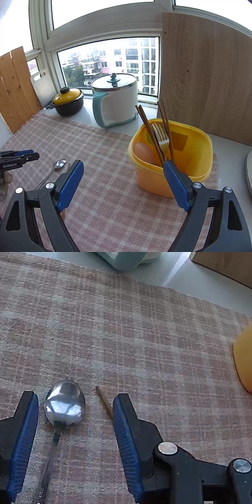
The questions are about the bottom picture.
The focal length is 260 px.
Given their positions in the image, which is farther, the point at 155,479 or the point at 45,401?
the point at 45,401

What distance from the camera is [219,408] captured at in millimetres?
292

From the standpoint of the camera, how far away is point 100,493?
0.196 meters

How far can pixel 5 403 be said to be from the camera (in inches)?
7.65

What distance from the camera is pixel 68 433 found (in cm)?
20.8

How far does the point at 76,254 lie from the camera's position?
1.050ft

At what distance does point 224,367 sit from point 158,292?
0.136 meters

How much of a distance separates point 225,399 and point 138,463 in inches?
9.85

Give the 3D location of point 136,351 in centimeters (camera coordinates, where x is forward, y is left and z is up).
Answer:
(27.8, -1.2, 2.8)

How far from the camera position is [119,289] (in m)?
0.314

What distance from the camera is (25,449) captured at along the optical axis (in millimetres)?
87

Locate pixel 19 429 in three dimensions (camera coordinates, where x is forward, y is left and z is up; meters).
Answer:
(0.087, 0.038, -0.020)

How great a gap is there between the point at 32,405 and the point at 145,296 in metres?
0.262

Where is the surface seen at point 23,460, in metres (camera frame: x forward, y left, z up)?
(0.083, 0.034, -0.030)

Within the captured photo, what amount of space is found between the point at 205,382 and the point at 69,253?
9.76 inches

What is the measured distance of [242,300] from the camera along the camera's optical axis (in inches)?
18.05

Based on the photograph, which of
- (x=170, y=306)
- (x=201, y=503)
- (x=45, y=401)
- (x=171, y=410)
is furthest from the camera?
(x=170, y=306)

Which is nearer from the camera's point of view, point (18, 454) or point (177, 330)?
point (18, 454)

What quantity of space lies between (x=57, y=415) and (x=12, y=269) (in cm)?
18.4

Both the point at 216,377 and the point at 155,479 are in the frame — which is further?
the point at 216,377

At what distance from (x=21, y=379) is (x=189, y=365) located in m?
0.191

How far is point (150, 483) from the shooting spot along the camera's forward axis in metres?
0.077

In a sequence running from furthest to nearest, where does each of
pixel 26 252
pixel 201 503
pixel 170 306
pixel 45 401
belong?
pixel 170 306 → pixel 26 252 → pixel 45 401 → pixel 201 503
